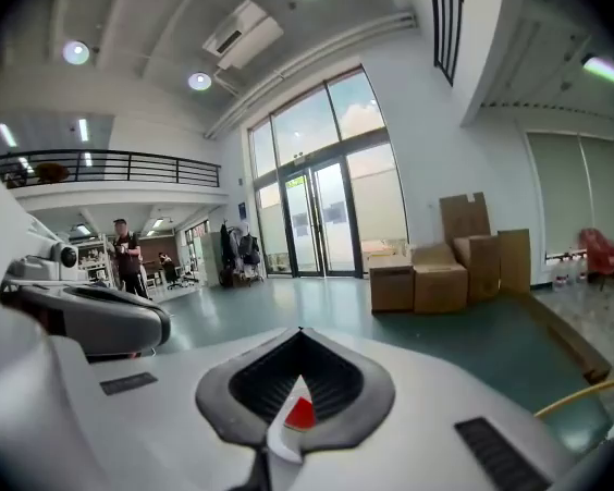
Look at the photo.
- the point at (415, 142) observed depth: 2.06 m
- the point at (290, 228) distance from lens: 3.70 m
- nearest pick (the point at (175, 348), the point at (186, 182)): the point at (175, 348)
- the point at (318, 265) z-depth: 3.48 m
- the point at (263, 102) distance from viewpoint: 3.21 m
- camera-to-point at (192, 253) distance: 5.03 m
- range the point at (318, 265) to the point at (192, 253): 4.53 m
